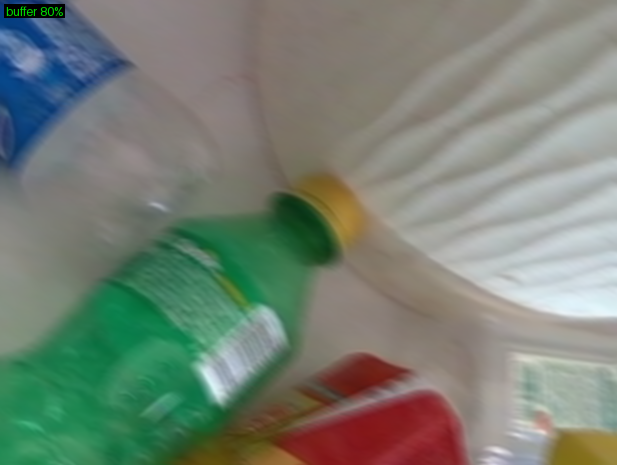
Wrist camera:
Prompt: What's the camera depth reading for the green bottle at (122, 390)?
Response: Somewhere near 236 mm.

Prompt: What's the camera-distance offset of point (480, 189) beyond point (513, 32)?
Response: My estimate is 47 mm.

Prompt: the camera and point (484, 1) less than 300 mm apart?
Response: Yep

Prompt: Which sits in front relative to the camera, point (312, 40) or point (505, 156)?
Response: The nearer one is point (505, 156).

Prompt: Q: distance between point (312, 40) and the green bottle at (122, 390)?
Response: ~139 mm

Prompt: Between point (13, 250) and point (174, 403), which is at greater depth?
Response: Point (13, 250) is the farther one.

